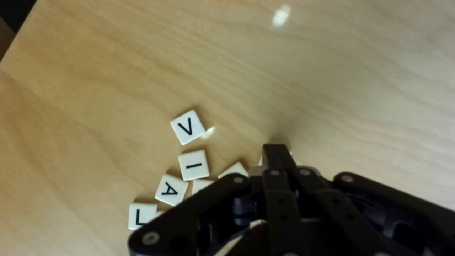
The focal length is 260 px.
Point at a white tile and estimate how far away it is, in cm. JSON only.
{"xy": [187, 124], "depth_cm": 17.7}
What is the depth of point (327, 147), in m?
0.18
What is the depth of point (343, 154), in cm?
17.8
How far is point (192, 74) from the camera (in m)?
0.18
